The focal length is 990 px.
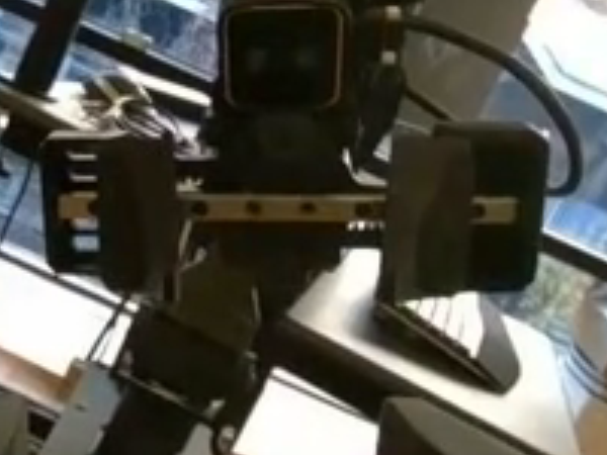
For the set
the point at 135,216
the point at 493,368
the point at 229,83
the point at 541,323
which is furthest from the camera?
the point at 541,323

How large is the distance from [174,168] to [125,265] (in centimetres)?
4.1

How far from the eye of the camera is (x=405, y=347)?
3.861 ft

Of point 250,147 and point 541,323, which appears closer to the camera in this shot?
point 250,147

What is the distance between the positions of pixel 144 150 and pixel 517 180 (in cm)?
13.7

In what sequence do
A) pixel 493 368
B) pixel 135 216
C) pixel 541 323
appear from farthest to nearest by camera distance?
pixel 541 323
pixel 493 368
pixel 135 216

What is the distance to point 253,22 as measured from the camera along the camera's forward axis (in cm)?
38.3

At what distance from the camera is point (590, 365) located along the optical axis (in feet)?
11.517

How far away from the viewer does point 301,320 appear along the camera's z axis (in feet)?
3.548

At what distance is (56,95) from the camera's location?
1.208m

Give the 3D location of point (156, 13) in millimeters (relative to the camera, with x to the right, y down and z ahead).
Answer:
(-502, -715, 3288)

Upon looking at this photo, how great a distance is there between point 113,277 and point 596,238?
349.1cm

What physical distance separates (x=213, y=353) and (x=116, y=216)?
0.901 feet

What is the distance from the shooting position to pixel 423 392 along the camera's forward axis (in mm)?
1072

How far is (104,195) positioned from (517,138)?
15.2cm

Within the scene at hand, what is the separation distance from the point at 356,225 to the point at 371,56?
3.26 inches

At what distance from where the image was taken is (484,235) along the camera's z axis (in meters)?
0.388

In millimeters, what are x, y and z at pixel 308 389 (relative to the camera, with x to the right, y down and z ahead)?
(0, 179, 1090)

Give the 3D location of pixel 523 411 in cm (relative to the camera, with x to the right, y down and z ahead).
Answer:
(24.1, 21.0, 117.0)

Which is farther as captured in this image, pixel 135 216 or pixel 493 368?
pixel 493 368

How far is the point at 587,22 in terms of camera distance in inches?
140.08

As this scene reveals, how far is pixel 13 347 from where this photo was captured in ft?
2.660
